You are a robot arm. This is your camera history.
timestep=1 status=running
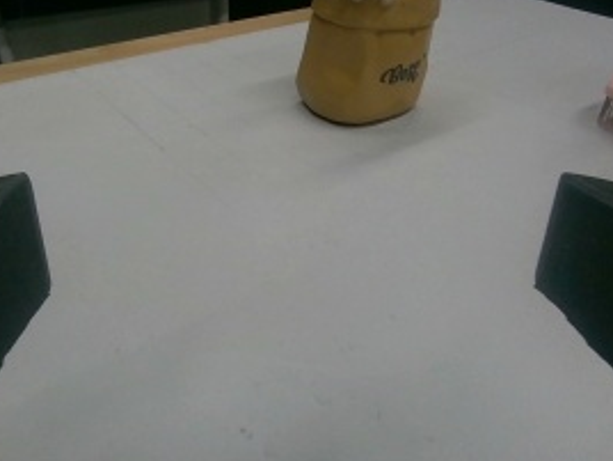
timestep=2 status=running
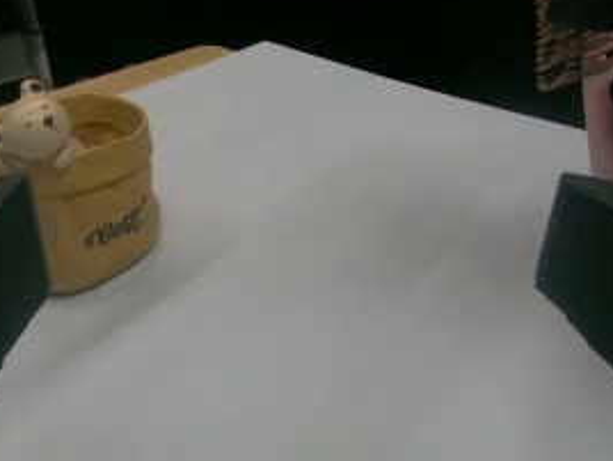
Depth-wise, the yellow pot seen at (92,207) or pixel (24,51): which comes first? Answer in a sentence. Of the yellow pot seen at (92,207) and pixel (24,51), the lower depth value goes to the yellow pot seen at (92,207).
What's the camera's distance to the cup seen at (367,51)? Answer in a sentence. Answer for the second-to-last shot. In camera coordinates, the cup seen at (367,51) has a depth of 0.288 m.
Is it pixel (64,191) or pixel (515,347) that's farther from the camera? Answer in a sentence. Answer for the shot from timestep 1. Comparing how far pixel (64,191) and pixel (515,347) are from the camera, the farther is pixel (64,191).
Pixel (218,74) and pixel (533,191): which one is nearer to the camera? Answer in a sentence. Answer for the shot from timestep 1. The nearer to the camera, of pixel (218,74) and pixel (533,191), is pixel (533,191).
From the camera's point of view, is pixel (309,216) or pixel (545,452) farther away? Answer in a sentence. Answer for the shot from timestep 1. For pixel (545,452) versus pixel (309,216), the deeper object is pixel (309,216).
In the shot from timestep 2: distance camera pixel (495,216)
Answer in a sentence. Pixel (495,216) sits 0.343 m from the camera.
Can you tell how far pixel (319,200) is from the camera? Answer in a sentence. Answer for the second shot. The z-distance from the camera to pixel (319,200) is 0.340 m.
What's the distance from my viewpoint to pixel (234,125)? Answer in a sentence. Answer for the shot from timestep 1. Pixel (234,125) appears at a camera distance of 0.312 m.
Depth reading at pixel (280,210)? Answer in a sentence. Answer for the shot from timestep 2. From the lens, pixel (280,210) is about 0.326 m away.
